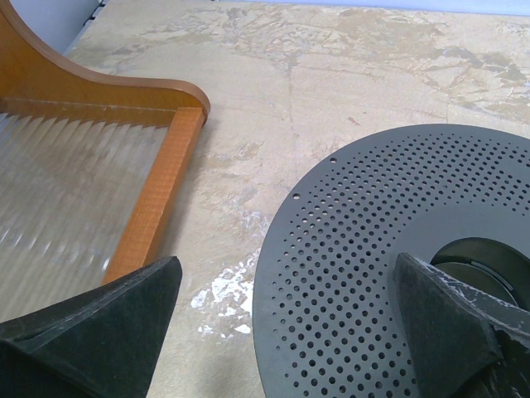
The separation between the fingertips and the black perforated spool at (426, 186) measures 81 mm.
